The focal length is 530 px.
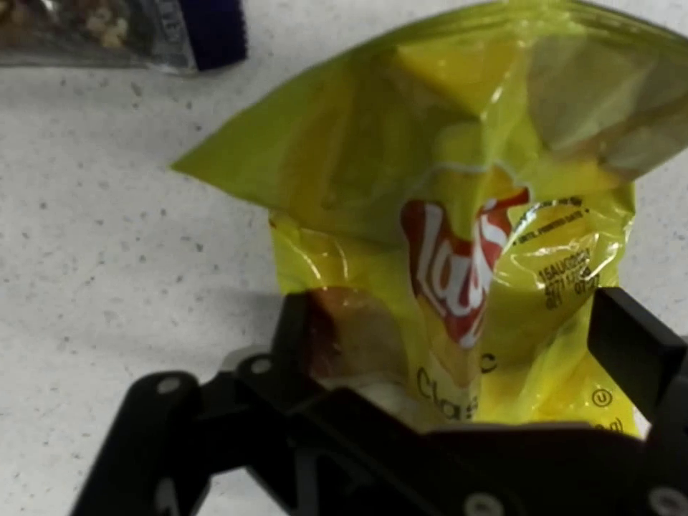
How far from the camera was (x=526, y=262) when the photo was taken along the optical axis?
0.145 meters

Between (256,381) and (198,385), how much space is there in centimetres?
1.2

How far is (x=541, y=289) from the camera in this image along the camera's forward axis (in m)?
0.146

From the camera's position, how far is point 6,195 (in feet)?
0.554

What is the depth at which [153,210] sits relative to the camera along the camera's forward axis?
16.9cm

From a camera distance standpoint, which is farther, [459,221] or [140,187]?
[140,187]

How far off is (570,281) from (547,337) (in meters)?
0.017

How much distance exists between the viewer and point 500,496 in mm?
72

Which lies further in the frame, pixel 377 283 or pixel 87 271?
pixel 87 271

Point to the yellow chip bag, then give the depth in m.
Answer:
(463, 215), 0.117 m

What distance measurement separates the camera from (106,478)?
8.5 cm

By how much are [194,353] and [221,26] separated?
4.46 inches

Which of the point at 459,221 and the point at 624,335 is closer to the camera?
the point at 459,221

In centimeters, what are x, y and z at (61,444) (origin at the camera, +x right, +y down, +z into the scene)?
(-11.5, 7.6, 21.6)

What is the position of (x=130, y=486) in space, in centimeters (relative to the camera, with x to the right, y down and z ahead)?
(-3.4, 3.6, 8.4)

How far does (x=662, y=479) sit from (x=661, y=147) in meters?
0.094

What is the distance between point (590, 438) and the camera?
95 millimetres

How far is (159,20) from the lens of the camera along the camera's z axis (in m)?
0.135
